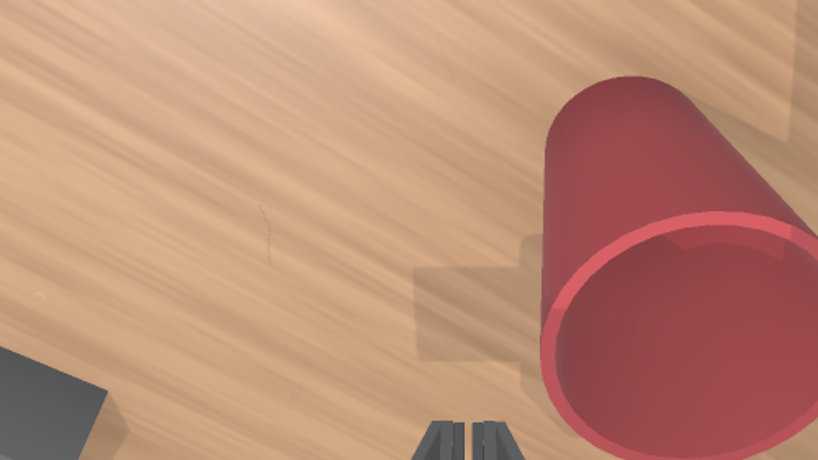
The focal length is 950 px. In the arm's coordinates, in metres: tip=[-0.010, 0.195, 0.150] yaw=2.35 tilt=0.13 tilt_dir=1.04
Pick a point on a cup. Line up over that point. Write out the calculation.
Cup: pixel (686, 300)
Going straight down, the gripper lands at: (453, 75)
Error right in the picture ≈ 0.058 m
Error up in the picture ≈ -0.045 m
Picture right, in the arm's axes = (cos(yaw), sin(yaw)) = (cos(2.35), sin(2.35)) = (-0.703, 0.711)
Picture up, in the arm's axes = (-sin(yaw), cos(yaw)) = (-0.711, -0.703)
Move = error right × picture right + error up × picture up = 0.058 × (-0.703, 0.711) + (-0.045) × (-0.711, -0.703) = (-0.009, 0.073) m
Target = tip + move = (-0.010, 0.195) + (-0.009, 0.073) = (-0.019, 0.268) m
Length of the move = √((-0.009)² + 0.073²) = 0.074 m
Lined up to begin with (within 0.02 m)? 0.074 ≥ 0.02, so no
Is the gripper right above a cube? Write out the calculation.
Cube: pixel (17, 426)
Going straight down, the gripper lands at: (453, 75)
Error right in the picture ≈ -0.127 m
Error up in the picture ≈ -0.098 m
Picture right, in the arm's axes = (cos(yaw), sin(yaw)) = (cos(2.35), sin(2.35)) = (-0.703, 0.711)
Picture up, in the arm's axes = (-sin(yaw), cos(yaw)) = (-0.711, -0.703)
Move = error right × picture right + error up × picture up = -0.127 × (-0.703, 0.711) + (-0.098) × (-0.711, -0.703) = (0.159, -0.021) m
Target = tip + move = (-0.010, 0.195) + (0.159, -0.021) = (0.149, 0.174) m
Length of the move = √(0.159² + (-0.021)²) = 0.160 m
Lined up (within 0.02 m)? 0.160 ≥ 0.02, so no
